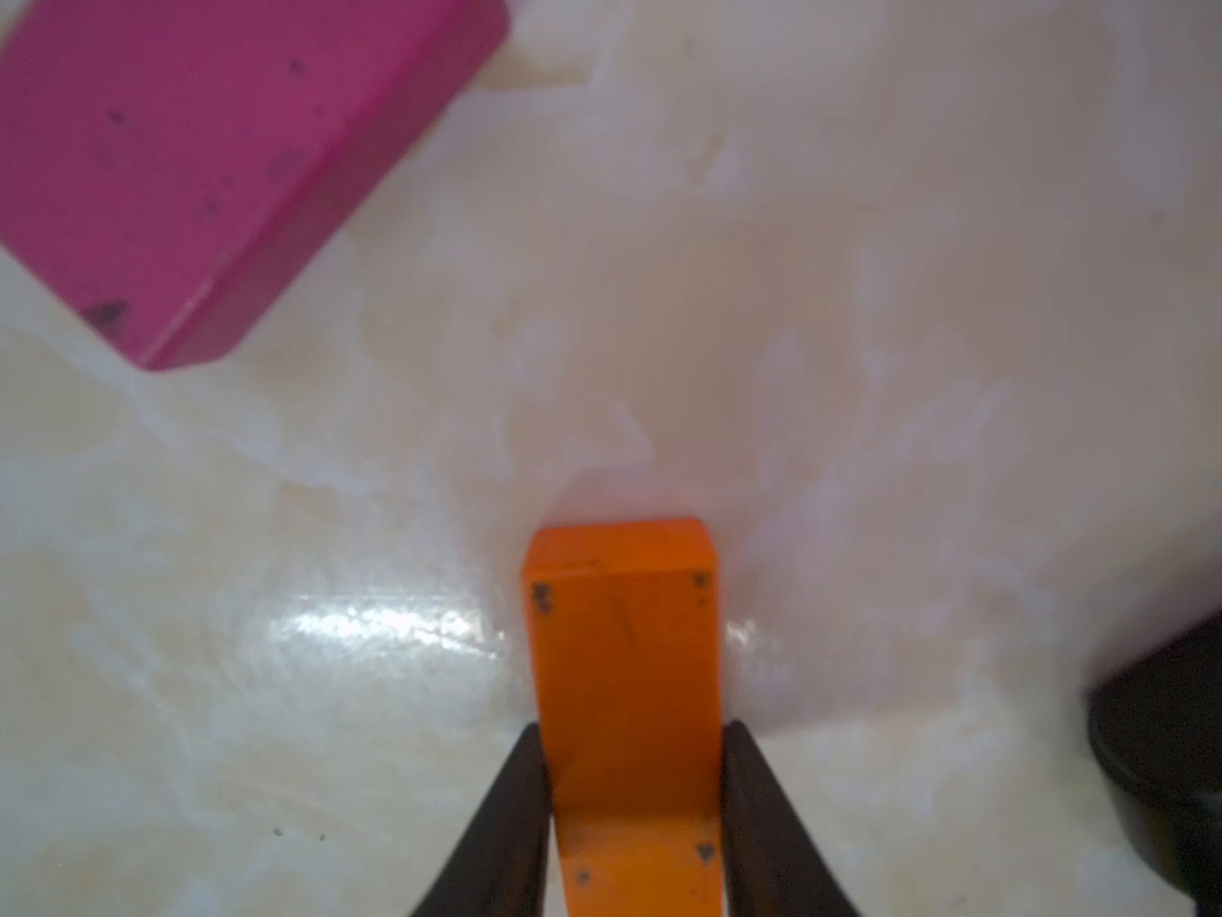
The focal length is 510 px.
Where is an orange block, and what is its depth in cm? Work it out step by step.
Pixel: (620, 587)
Endpoints: (540, 723), (721, 717)
Span in the image = sqrt((721 - 540)^2 + (723 - 717)^2) = 181 px
Actual span ≈ 2.8 cm
Distance = focal length * actual span / span in the image = 510 * 2.8 / 181 = 7.9 cm
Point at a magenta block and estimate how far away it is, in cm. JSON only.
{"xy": [167, 141], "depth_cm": 5.7}
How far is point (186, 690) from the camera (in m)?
0.094
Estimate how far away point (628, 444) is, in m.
0.083
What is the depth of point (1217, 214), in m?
0.075
